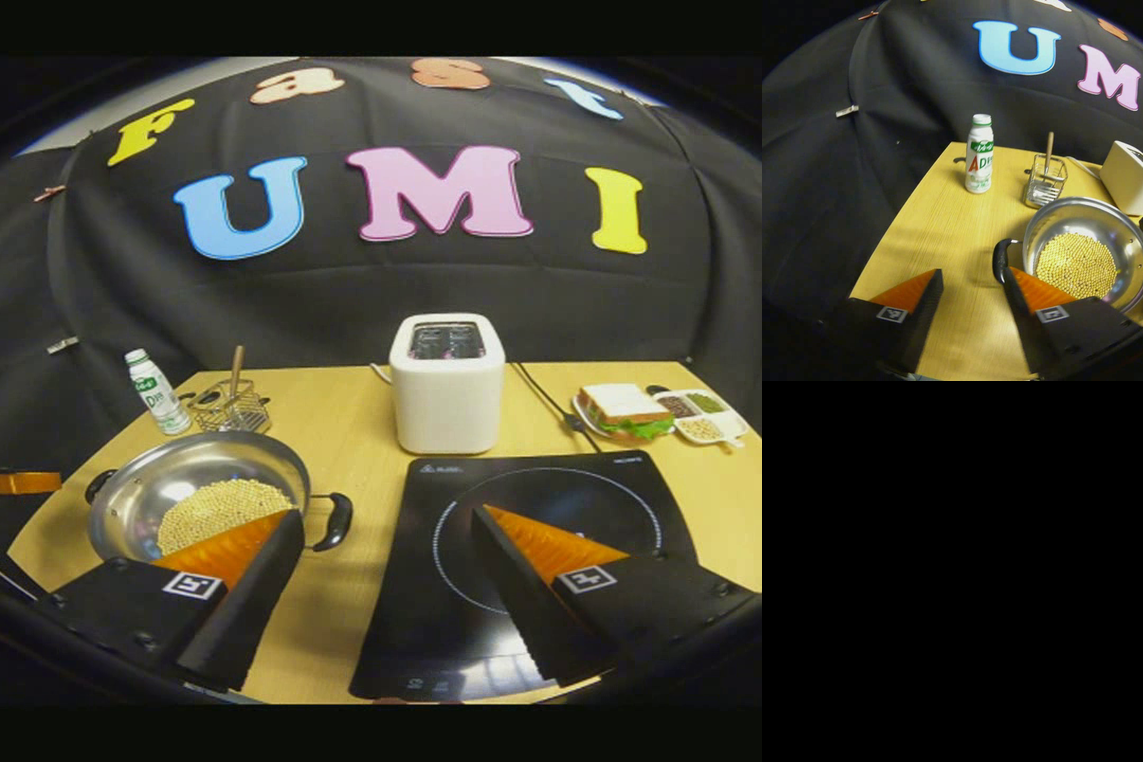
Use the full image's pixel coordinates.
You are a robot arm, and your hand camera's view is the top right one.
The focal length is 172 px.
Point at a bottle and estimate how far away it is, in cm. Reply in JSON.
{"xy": [979, 153], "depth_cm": 33.2}
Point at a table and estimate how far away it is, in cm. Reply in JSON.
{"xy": [946, 222], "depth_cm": 33.4}
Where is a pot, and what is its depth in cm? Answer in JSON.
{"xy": [1089, 249], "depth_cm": 28.0}
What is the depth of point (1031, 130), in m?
0.647
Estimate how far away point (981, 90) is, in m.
0.536
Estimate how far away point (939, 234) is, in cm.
30.9
